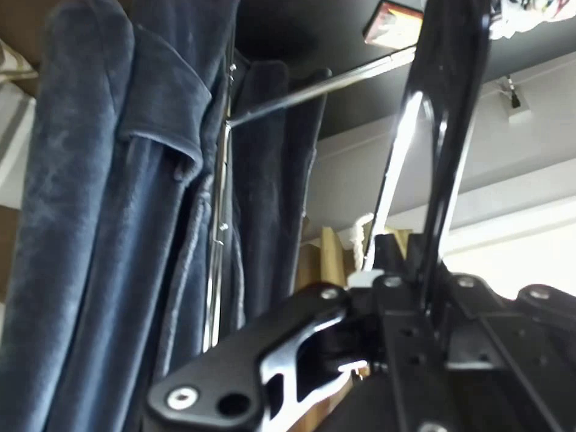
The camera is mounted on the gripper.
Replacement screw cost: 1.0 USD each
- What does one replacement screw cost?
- One replacement screw costs 1.0 USD.
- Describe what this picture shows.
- A tilted view from a black gripper, with dark blue-grey fabric hanging by a metal rail on the left and pale walls on the right.
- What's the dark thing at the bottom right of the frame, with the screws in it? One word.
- Gripper
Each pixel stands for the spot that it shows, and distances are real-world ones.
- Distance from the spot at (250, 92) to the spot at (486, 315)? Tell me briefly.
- ~102.3 cm
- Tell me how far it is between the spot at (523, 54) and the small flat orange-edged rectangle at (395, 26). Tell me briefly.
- About 37.8 cm apart.
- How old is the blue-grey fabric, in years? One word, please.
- Unknown
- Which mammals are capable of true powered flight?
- Only bats
